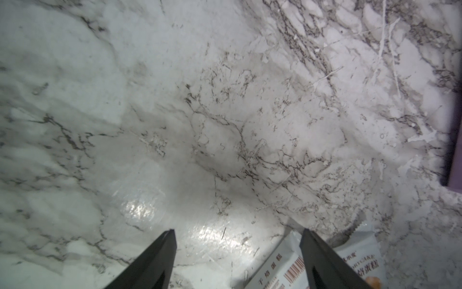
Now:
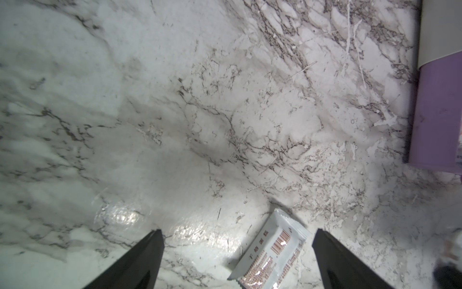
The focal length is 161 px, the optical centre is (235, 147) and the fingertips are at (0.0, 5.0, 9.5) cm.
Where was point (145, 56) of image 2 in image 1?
[152, 60]
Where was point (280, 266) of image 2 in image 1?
out of view
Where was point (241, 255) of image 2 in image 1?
[247, 280]
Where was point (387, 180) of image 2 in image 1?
[420, 205]
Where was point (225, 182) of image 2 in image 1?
[232, 200]
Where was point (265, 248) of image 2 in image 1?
[277, 275]
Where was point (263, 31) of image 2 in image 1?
[283, 32]
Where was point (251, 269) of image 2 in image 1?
out of view
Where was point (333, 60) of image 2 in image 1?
[363, 65]
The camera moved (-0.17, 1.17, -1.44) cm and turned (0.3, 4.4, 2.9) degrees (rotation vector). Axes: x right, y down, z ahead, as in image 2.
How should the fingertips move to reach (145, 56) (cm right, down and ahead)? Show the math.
Same point in image 1: (152, 60)
Lens distortion: small
Without the rotation = (152, 60) rotated by (-0.3, -4.4, -2.9) degrees = (131, 62)
Shift in x = 131 - 145 = -14 px
Pixels from centre = 131 - 235 = -104 px
Depth = (focal length × move right - pixels from centre × move ahead) / shift = (161 × (-0.17) - (-104) × (-1.44)) / (-14) = (-27.37 - 149.76) / (-14) = -177.13 / (-14) = 12.7 cm
Right of the camera ≈ -7.2 cm
Down from the camera ≈ -6.8 cm
From the fingertips = (right, down, depth) - fingertips = (-7.2, -6.8, 12.7) - (0.0, 5.0, 9.5) = (-7.2, -11.8, 3.2) cm
Between the fingers? no
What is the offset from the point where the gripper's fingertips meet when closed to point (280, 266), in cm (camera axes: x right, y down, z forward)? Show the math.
Same point in image 1: out of view, so can't triangulate
Estimated depth ≈ 15.0 cm
Right of the camera ≈ 4.1 cm
Down from the camera ≈ 10.3 cm
From the fingertips = (right, down, depth) - fingertips = (4.1, 10.3, 15.0) - (0.0, 5.0, 9.5) = (4.1, 5.3, 5.5) cm
Between the fingers? no
